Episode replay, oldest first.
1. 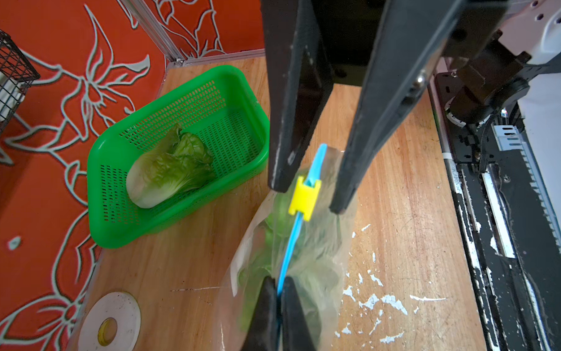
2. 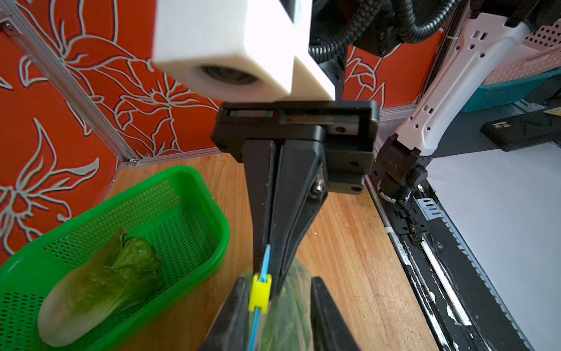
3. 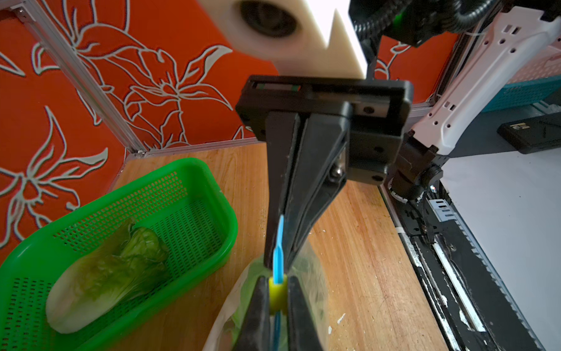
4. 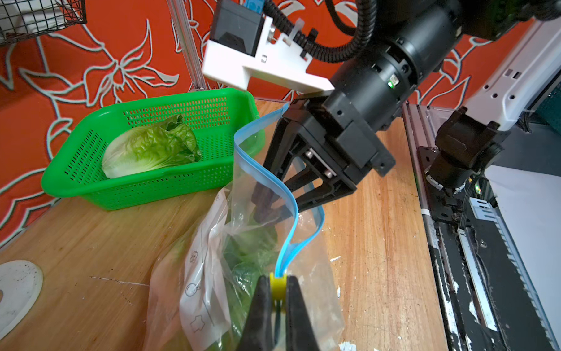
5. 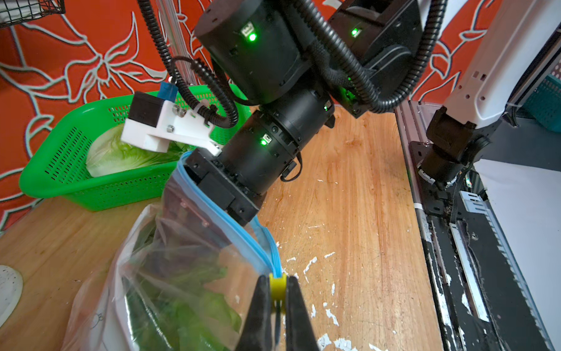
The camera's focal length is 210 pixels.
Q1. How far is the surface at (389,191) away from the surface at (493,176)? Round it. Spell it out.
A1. twenty-four centimetres

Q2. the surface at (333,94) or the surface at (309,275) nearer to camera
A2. the surface at (333,94)

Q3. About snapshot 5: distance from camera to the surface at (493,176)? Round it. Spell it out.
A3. forty-four centimetres

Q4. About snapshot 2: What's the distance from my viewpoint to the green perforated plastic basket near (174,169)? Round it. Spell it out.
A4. forty-nine centimetres

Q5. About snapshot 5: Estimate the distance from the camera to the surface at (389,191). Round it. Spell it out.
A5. forty-two centimetres

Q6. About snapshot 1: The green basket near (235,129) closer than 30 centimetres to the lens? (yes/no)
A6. no

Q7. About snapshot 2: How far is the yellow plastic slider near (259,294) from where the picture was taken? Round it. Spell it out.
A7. ten centimetres

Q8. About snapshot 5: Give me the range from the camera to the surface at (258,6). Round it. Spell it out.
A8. eleven centimetres

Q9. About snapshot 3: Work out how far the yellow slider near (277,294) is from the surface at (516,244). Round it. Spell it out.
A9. fifty-five centimetres

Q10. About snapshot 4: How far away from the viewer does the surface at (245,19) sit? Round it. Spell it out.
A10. thirteen centimetres

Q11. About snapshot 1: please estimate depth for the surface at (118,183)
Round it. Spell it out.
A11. forty-six centimetres

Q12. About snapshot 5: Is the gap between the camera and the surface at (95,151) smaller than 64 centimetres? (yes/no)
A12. yes

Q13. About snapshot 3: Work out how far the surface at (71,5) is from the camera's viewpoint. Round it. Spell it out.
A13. forty-five centimetres

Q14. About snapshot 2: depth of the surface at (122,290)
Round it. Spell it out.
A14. thirty-five centimetres

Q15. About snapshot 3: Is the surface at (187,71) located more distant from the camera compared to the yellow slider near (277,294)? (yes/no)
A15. yes

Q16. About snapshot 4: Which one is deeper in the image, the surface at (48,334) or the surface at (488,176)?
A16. the surface at (488,176)

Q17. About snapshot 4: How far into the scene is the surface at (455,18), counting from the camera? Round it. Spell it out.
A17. fourteen centimetres

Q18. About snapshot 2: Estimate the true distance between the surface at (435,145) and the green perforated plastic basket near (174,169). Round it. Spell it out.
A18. fifty-three centimetres

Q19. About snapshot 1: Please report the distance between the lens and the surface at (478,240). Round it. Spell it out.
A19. thirty-four centimetres

